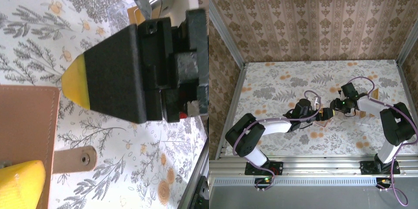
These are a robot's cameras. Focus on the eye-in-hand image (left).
### Is the snap strap located at x=74, y=160 at a distance of less than 0.05 m from the tips of the gripper fingers? Write 1 for yes and 0 for no.
0

